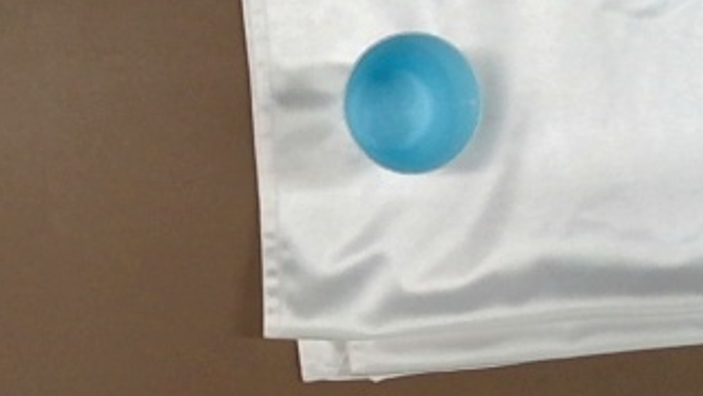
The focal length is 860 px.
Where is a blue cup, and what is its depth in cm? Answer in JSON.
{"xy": [412, 89], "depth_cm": 45.3}
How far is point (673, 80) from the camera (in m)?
0.541
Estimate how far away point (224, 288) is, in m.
0.560
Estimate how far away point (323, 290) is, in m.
0.550
